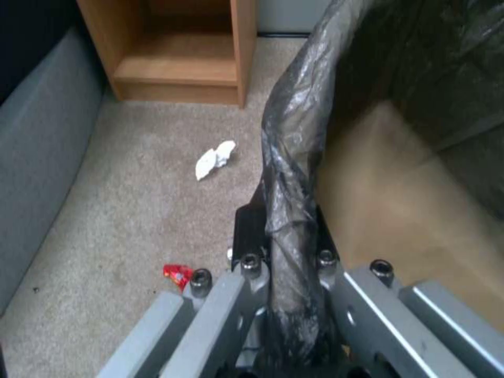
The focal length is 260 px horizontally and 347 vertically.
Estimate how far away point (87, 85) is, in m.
0.714
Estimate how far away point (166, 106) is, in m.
0.806
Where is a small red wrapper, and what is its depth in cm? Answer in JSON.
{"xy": [177, 274], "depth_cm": 51.8}
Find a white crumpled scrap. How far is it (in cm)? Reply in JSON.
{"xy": [215, 158], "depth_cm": 65.4}
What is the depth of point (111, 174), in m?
0.678
